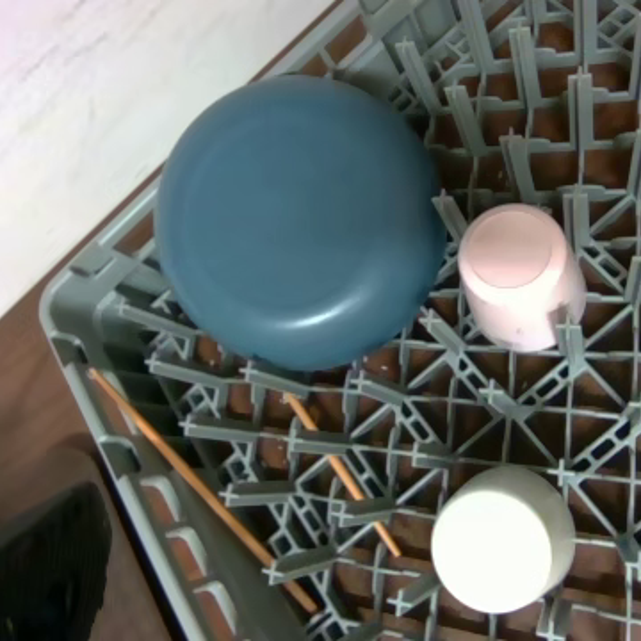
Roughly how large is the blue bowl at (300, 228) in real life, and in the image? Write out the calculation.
Physical size: about 18.4 cm
Opposite edges: (163, 180), (441, 264)
Apparent size = sqrt((441 - 163)^2 + (264 - 180)^2) = 290 px
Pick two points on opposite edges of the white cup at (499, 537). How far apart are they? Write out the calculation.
Physical size: about 6.0 cm
Opposite edges: (456, 494), (550, 588)
Apparent size = sqrt((550 - 456)^2 + (588 - 494)^2) = 133 px
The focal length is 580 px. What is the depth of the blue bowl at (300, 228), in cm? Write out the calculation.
Distance = focal length * physical size / apparent size = 580 * 18.4 / 290 = 36.8 cm
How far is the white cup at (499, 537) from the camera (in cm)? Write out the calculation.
Distance = focal length * physical size / apparent size = 580 * 6.0 / 133 = 26.2 cm
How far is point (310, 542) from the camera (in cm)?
40.2
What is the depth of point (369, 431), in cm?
40.7
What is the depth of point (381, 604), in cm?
37.8
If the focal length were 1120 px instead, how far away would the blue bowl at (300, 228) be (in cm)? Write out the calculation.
Distance = focal length * physical size / apparent size = 1120 * 18.4 / 290 = 71.1 cm
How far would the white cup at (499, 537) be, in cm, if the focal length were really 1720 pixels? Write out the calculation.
Distance = focal length * physical size / apparent size = 1720 * 6.0 / 133 = 77.6 cm
